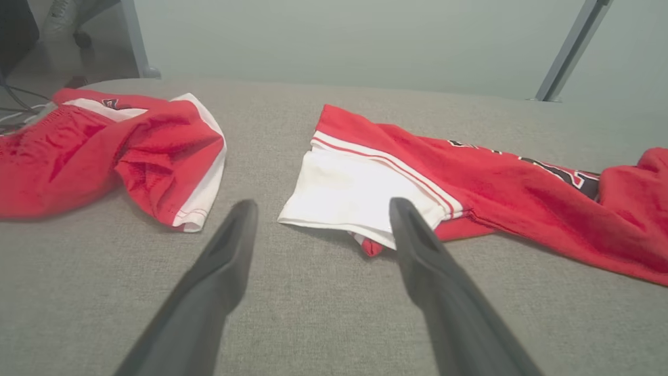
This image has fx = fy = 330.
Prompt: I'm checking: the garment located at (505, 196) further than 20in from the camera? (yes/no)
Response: No.

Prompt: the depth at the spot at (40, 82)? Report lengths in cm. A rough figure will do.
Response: 122cm.

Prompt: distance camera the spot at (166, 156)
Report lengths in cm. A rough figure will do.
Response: 28cm.

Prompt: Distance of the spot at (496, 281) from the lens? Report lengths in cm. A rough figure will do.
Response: 26cm.

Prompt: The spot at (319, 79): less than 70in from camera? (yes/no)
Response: Yes.

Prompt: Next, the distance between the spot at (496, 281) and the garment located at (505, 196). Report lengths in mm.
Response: 79mm.

